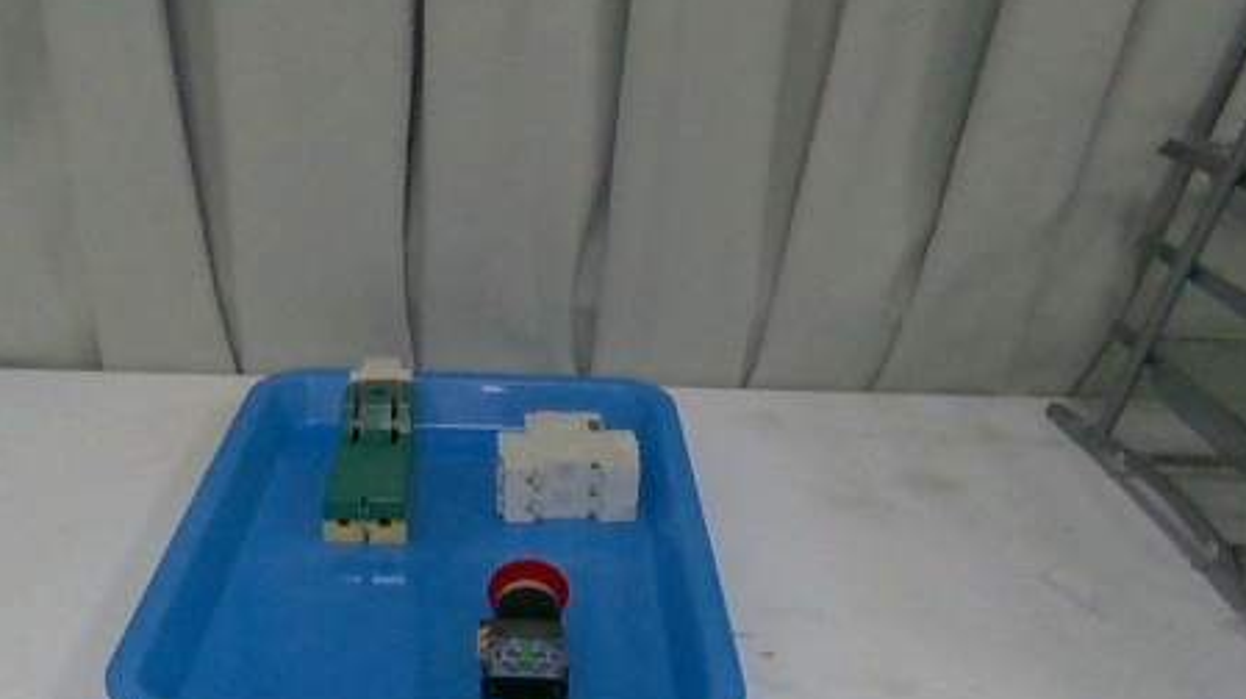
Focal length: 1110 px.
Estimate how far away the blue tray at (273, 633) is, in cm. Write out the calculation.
Real span ≈ 26.1 cm
Edge pixels: (166, 551), (715, 572)
Span in pixels = √((715 − 166)² + (572 − 551)²) = 549 px
Distance = focal length × real span / span in pixels = 1110 × 26.1 / 549 = 52.8 cm
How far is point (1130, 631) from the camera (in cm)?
53.9
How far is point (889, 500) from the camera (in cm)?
64.0
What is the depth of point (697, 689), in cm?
46.4
